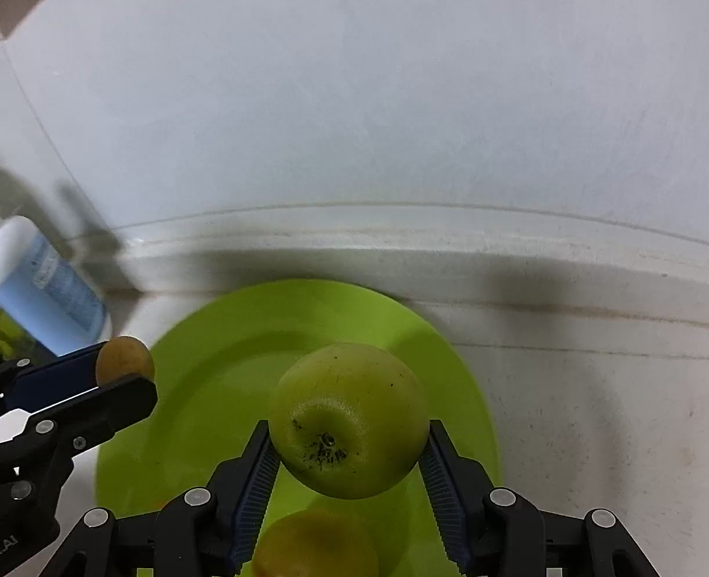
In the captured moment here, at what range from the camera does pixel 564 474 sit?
0.462ft

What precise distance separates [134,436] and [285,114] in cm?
19.6

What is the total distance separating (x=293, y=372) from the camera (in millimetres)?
102

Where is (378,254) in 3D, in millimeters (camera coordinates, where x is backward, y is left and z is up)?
(-200, -14, 19)

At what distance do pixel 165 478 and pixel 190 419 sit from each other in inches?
1.55

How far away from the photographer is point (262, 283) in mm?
222

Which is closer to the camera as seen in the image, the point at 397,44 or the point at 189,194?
the point at 397,44

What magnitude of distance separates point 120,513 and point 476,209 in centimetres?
25.9

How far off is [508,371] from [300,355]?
0.118 meters

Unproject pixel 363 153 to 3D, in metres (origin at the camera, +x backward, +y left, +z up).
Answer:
(-0.168, -0.004, 0.066)

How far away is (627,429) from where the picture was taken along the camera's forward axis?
14.6 centimetres

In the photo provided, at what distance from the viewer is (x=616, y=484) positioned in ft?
0.424

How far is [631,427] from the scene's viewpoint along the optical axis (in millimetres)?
146

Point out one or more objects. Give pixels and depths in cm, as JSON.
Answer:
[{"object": "yellowish fruit", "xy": [315, 563], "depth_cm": 9.4}, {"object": "green apple", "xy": [348, 418], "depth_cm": 8.8}]

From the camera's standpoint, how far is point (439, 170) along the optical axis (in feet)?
0.548

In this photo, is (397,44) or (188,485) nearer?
(397,44)

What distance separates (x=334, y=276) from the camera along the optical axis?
0.717 feet

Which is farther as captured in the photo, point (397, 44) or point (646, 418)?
point (646, 418)
